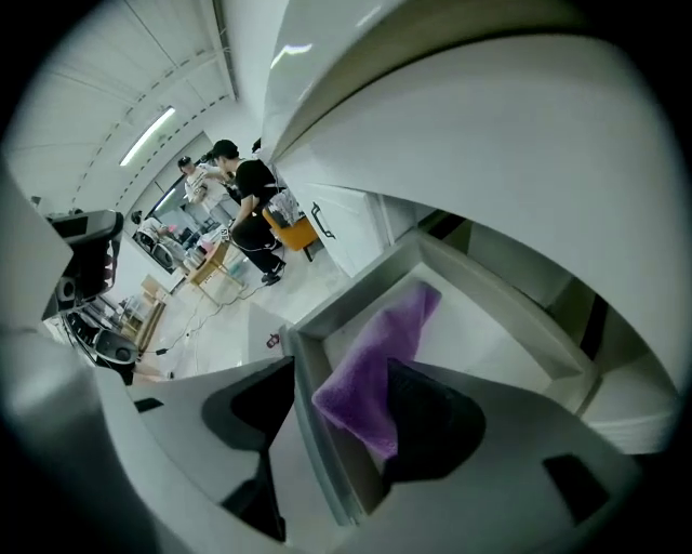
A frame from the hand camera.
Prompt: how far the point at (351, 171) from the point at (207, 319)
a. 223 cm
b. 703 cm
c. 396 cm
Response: a

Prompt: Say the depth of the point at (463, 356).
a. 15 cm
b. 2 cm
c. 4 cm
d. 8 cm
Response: a

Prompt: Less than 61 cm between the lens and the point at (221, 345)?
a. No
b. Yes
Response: a

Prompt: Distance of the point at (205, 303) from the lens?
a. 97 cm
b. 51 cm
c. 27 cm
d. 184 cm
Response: d

